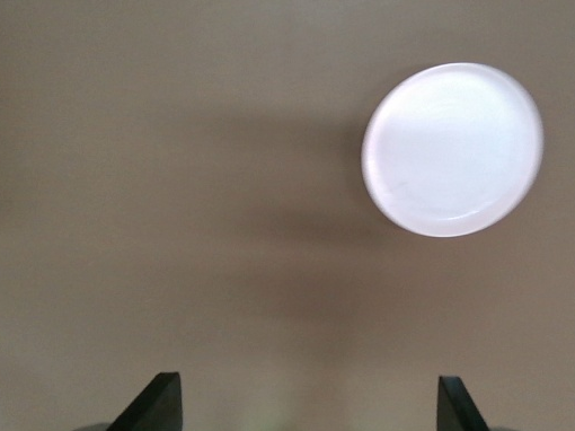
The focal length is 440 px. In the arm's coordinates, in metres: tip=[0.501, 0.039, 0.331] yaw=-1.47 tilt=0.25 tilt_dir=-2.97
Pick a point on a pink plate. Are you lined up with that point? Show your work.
Pink plate: at (452, 150)
Going straight down, the gripper lands at: (322, 170)
Gap right in the picture ~ 0.143 m
Gap up in the picture ~ 0.021 m
Picture right, in the arm's axes = (cos(yaw), sin(yaw)) = (cos(-1.47), sin(-1.47)) = (0.101, -0.995)
Picture up, in the arm's axes = (-sin(yaw), cos(yaw)) = (0.995, 0.101)
Move = gap right * picture right + gap up * picture up = 0.143 * (0.101, -0.995) + 0.021 * (0.995, 0.101) = (0.035, -0.140) m
Goal = tip + move = (0.501, 0.039) + (0.035, -0.140) = (0.536, -0.101) m
Length of the move = sqrt(0.035**2 + (-0.140)**2) = 0.144 m
Lined up (within 0.02 m)? 0.144 >= 0.02, so no
